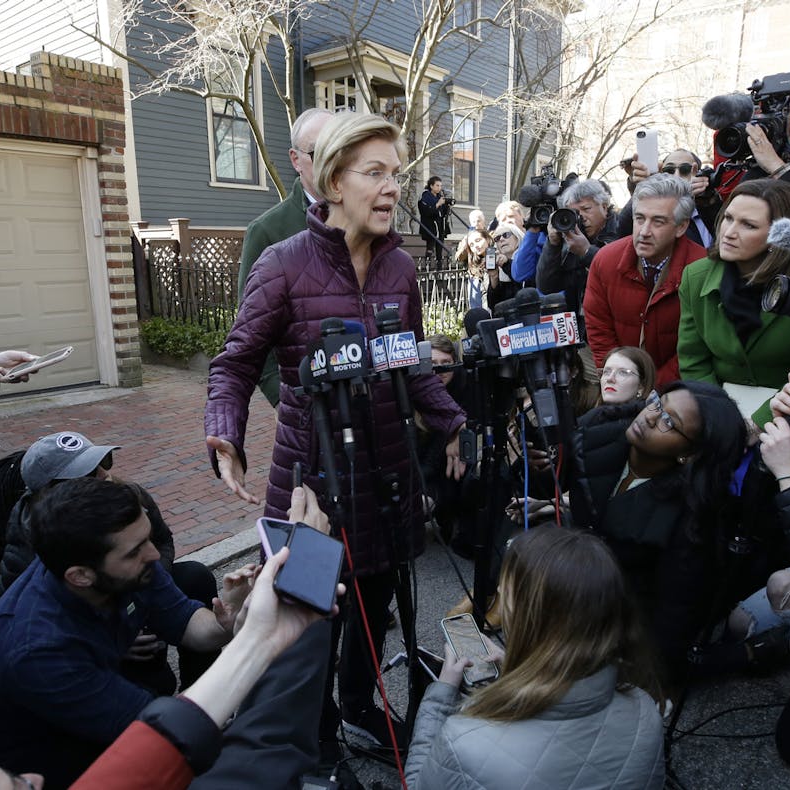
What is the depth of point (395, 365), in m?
1.80
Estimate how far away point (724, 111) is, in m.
4.05
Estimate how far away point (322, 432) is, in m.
1.70
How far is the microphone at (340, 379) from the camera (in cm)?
168.0
